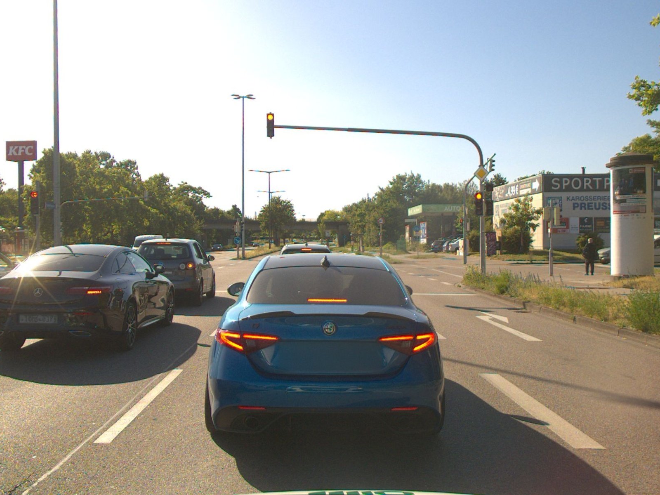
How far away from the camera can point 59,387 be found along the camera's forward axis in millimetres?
7125

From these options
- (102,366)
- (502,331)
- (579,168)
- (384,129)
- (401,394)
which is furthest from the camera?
(579,168)

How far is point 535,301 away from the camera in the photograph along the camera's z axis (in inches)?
670

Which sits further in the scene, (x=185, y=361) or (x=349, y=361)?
(x=185, y=361)

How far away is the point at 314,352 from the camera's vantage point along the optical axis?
4.57 meters

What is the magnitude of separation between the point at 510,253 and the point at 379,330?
51.2 meters

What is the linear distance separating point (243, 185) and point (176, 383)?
54.8 metres

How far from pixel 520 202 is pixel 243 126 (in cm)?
2552

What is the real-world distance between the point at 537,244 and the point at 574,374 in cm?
5123

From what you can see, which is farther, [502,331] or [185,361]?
[502,331]

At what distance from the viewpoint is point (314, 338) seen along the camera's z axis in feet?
14.3

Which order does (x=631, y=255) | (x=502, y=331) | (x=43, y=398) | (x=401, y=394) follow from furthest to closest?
1. (x=631, y=255)
2. (x=502, y=331)
3. (x=43, y=398)
4. (x=401, y=394)

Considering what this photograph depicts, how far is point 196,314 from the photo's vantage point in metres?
14.3

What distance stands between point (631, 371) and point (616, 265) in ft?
51.7

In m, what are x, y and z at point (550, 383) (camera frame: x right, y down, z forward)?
(2.49, 1.46, 7.54)

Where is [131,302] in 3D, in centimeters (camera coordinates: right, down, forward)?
(-288, 76, 964)

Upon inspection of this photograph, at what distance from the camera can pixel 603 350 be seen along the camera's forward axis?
33.0 ft

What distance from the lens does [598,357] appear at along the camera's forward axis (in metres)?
9.40

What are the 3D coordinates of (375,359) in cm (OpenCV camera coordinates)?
(31, 73, 456)

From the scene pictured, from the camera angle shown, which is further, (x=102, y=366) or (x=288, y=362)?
(x=102, y=366)

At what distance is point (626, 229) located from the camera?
2260 centimetres

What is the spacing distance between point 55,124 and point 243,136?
36.4 metres

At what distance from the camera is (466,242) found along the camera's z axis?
199 ft
